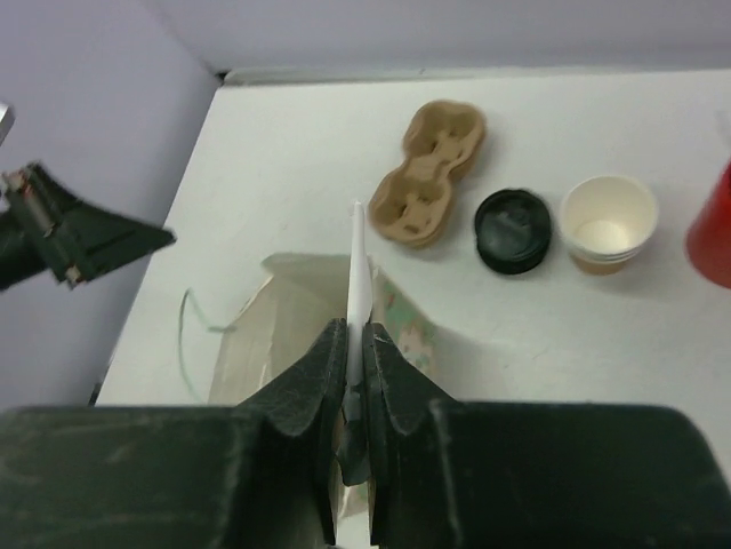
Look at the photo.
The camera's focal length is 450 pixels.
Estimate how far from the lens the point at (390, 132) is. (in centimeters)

74 cm

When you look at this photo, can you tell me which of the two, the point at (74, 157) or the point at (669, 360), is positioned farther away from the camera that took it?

The point at (74, 157)

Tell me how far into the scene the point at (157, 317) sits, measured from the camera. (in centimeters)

81 cm

